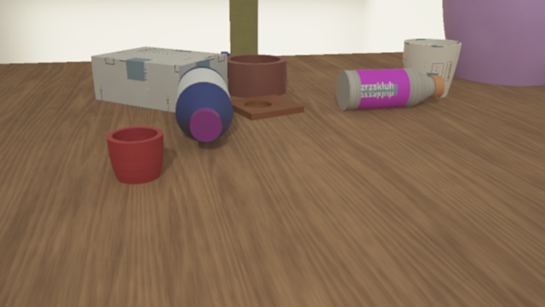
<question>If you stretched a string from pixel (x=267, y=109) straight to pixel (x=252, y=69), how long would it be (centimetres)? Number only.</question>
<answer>10</answer>
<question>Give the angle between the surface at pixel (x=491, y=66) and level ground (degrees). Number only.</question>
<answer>72</answer>
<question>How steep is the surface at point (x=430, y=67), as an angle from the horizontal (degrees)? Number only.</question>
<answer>83</answer>
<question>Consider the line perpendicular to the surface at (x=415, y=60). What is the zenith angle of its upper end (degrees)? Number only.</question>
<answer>84</answer>
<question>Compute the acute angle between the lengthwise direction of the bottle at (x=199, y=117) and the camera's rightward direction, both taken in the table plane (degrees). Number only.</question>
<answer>81</answer>
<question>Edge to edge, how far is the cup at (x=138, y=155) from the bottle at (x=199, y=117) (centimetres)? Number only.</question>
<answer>4</answer>
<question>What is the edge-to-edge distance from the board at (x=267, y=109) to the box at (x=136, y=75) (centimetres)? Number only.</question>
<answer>3</answer>
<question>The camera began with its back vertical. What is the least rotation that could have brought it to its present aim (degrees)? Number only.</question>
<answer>20</answer>
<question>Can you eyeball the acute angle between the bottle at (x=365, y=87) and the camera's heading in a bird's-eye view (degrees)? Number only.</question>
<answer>77</answer>
